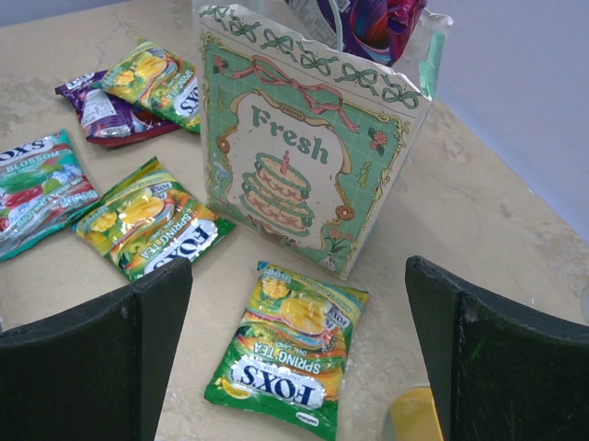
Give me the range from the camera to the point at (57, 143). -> ~0.484 meters.
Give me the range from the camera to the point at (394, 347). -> ~0.417 meters.
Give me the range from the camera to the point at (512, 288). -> ~0.470 meters.
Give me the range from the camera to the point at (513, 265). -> ~0.487 meters.
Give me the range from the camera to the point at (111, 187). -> ~0.455 meters.
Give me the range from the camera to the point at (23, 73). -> ~0.566 meters.
